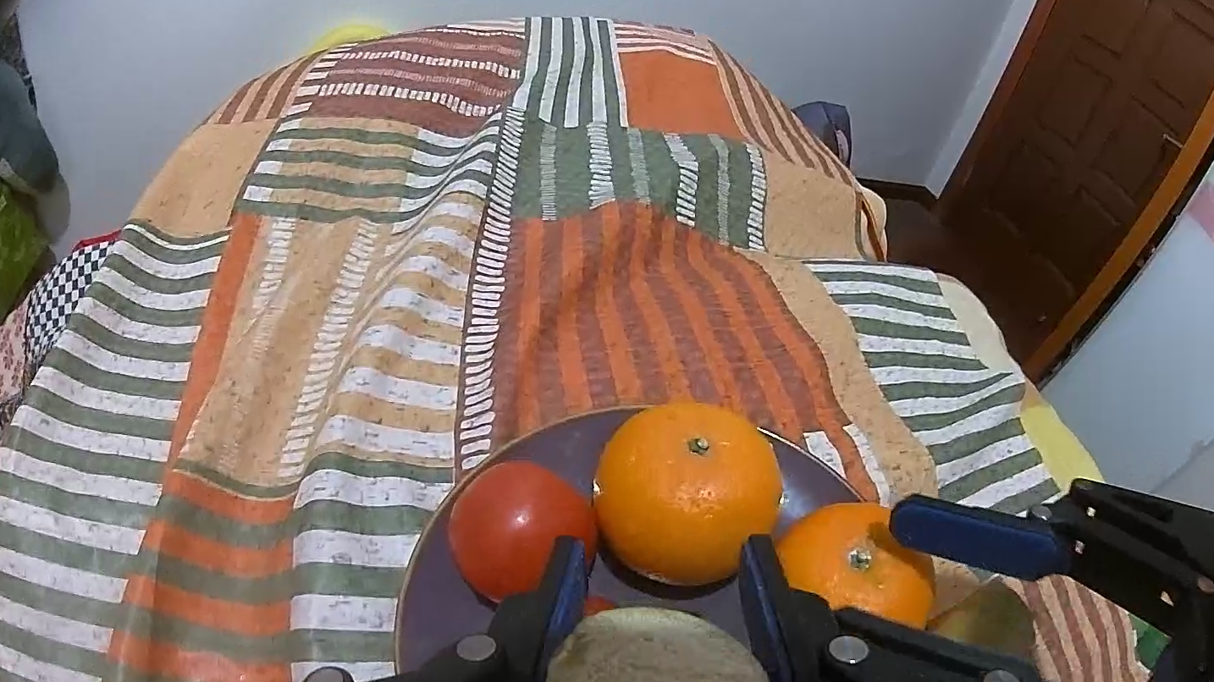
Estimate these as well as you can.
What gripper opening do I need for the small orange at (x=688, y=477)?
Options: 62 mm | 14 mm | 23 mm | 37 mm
62 mm

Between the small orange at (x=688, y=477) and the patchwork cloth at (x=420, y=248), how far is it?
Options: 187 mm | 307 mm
187 mm

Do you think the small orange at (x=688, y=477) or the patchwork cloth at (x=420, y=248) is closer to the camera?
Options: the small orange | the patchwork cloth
the small orange

